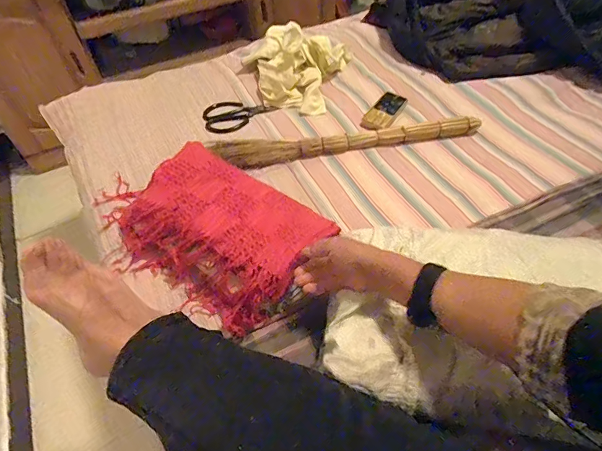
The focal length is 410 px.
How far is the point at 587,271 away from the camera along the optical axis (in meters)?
0.551

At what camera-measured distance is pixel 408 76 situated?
37.81 inches

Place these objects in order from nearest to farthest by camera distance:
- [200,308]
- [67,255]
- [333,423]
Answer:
[333,423]
[67,255]
[200,308]

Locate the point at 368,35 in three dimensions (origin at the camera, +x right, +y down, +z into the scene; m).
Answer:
(0.178, -0.499, 1.067)

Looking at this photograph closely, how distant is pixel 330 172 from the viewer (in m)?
0.803

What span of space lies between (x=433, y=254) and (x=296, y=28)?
0.628 metres

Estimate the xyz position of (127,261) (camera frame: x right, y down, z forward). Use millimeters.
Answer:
(-314, 65, 736)

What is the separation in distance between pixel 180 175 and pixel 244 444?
0.462 m

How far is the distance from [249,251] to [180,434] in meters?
0.262

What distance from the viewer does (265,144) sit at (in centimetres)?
80.8

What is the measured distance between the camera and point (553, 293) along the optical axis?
369 mm

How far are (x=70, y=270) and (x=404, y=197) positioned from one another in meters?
0.550

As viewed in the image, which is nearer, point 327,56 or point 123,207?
point 123,207

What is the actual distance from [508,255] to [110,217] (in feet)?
2.259

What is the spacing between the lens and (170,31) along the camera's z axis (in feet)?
4.873

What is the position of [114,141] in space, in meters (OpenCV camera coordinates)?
(-0.409, -0.184, 0.893)

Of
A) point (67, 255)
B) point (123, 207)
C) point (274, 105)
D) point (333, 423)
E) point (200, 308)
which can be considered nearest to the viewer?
point (333, 423)

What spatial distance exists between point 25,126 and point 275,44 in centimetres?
103.6

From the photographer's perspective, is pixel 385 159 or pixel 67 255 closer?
pixel 67 255

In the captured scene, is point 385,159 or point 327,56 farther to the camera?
point 327,56

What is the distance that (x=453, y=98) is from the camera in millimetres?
912

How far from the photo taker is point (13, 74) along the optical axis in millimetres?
1335

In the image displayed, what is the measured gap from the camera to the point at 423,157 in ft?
2.637
